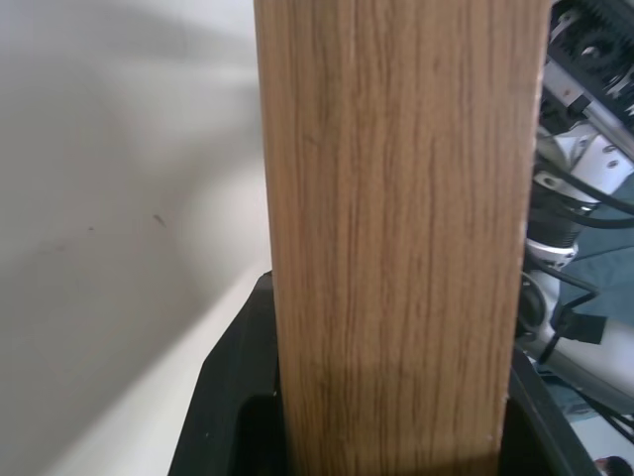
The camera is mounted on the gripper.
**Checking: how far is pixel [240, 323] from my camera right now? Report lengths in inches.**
Approx. 3.0 in.

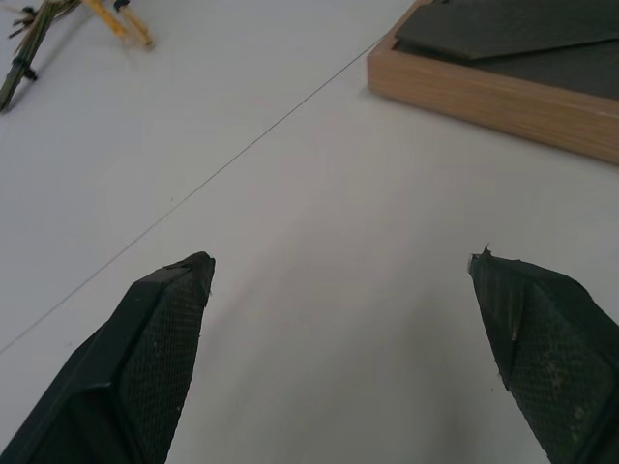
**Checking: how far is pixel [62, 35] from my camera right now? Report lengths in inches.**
Approx. 13.0 in.

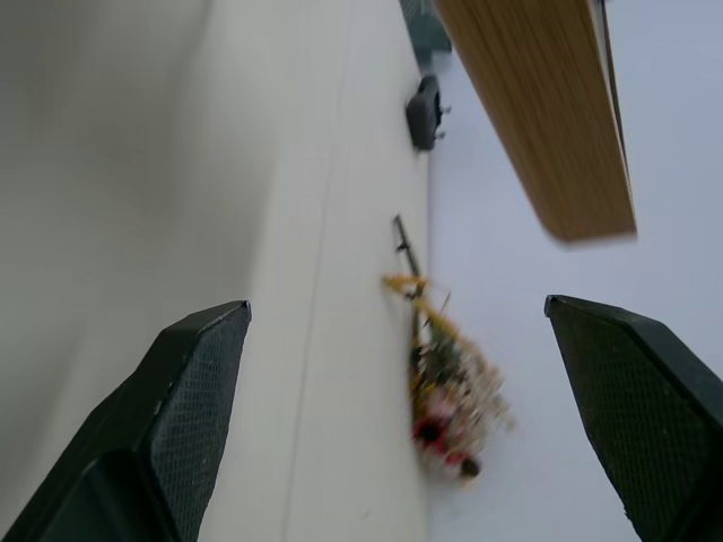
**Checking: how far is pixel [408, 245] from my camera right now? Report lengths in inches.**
Approx. 19.9 in.

